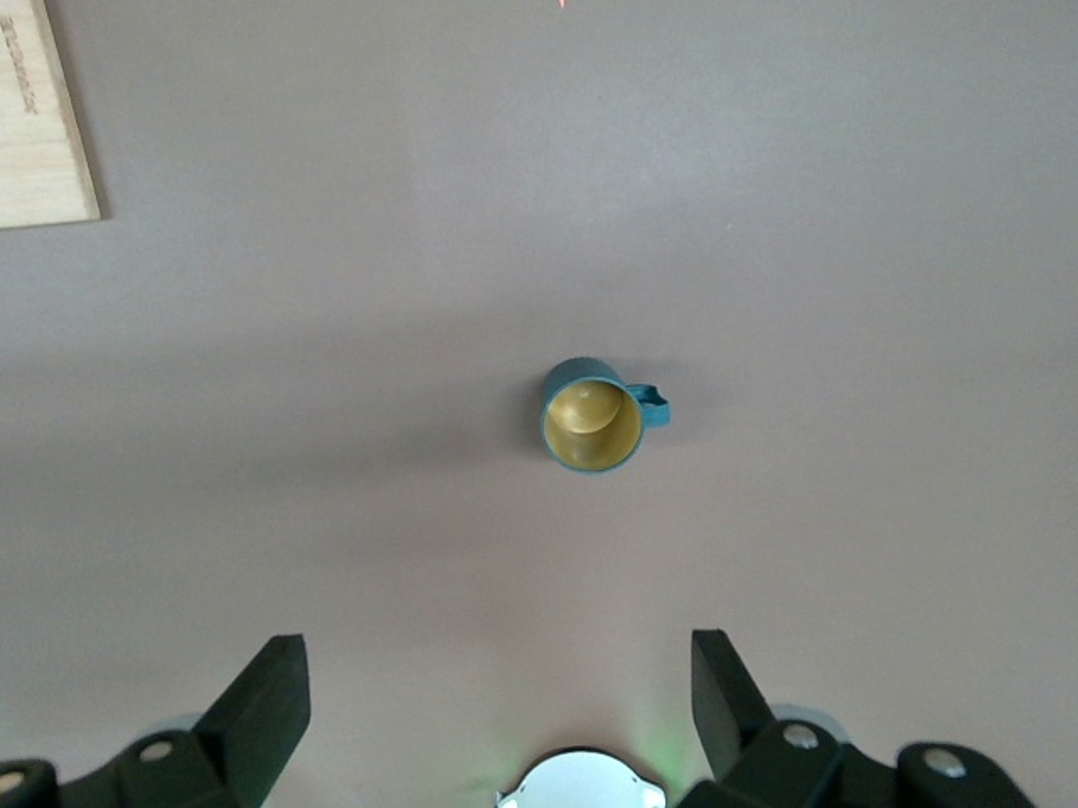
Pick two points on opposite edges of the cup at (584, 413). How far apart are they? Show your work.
Actual size: about 9.4 cm
Edge pixels: (543, 393), (641, 442)
Apparent size = sqrt((641 - 543)^2 + (442 - 393)^2) = 110 px
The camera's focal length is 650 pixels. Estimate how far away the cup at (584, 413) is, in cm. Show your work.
Distance from the camera = focal length * actual size / apparent size = 650 * 9.4 / 110 = 55.5 cm
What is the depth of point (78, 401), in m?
0.61
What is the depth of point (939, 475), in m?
0.64
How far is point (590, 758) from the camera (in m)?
0.71
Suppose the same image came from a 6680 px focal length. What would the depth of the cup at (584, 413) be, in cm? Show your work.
Distance from the camera = focal length * actual size / apparent size = 6680 * 9.4 / 110 = 570.8 cm
